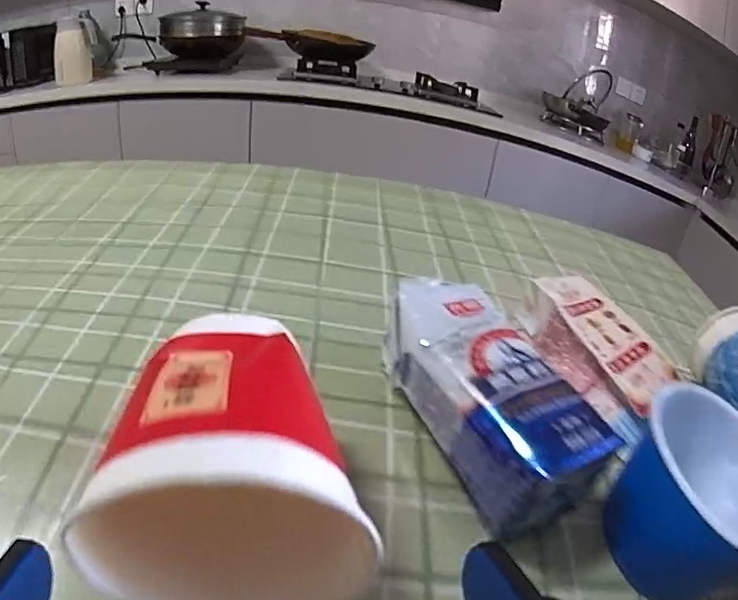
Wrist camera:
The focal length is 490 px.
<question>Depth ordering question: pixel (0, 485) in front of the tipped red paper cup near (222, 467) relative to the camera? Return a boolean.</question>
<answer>False</answer>
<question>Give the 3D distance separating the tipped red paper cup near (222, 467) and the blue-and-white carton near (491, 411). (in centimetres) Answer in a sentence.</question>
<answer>The distance of the tipped red paper cup near (222, 467) from the blue-and-white carton near (491, 411) is about 9.5cm.</answer>
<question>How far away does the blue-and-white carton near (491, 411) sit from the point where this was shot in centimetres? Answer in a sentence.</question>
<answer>The estimated depth of the blue-and-white carton near (491, 411) from the camera is 15.2cm.</answer>
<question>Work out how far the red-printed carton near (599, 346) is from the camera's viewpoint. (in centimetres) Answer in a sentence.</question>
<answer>The estimated depth of the red-printed carton near (599, 346) from the camera is 23.0cm.</answer>
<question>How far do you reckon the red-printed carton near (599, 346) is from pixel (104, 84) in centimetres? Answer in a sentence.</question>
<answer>The 3D distance between the red-printed carton near (599, 346) and pixel (104, 84) comes to 162.2cm.</answer>
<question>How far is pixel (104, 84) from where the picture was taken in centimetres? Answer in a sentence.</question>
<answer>The camera is separated from pixel (104, 84) by 133.3cm.</answer>
